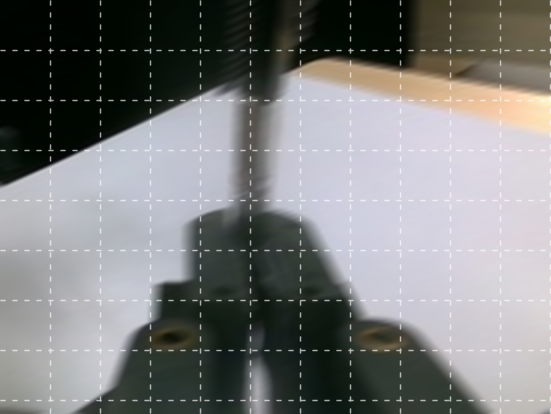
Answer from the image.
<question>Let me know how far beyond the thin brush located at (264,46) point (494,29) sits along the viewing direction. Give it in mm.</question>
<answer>1494</answer>
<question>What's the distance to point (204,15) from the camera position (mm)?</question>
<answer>981</answer>
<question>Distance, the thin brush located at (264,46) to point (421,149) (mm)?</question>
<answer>353</answer>
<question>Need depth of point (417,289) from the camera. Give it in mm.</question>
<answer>293</answer>
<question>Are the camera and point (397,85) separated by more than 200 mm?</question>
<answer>yes</answer>
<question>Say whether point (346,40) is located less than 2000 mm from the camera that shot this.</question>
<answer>yes</answer>
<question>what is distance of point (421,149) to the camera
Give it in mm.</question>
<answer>411</answer>
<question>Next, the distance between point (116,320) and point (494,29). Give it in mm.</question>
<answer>1542</answer>
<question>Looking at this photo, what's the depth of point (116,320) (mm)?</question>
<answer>309</answer>
